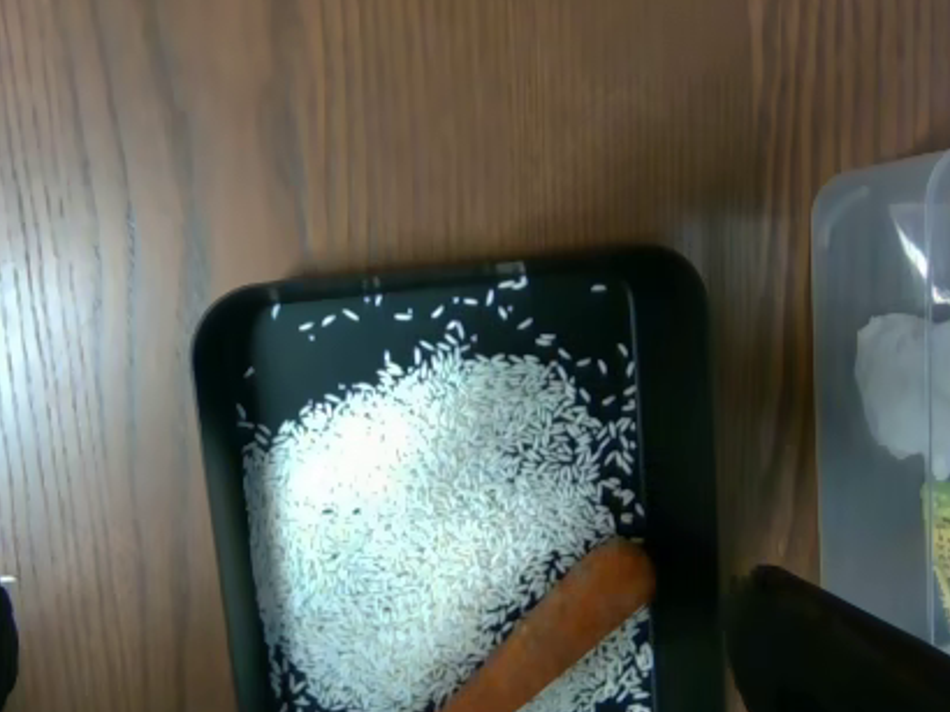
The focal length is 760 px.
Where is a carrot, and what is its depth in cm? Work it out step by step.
Location: (603, 587)
Edge pixels: (510, 635), (550, 682)
Size in pixels = √((550 − 510)² + (682 − 635)²) = 62 px
Actual size ≈ 2.4 cm
Depth = focal length × actual size / size in pixels = 760 × 2.4 / 62 = 29.4 cm
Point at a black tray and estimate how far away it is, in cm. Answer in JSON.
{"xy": [645, 311], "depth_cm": 30.7}
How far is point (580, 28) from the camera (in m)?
0.299
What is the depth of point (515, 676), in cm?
30.4
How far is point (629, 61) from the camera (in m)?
0.303
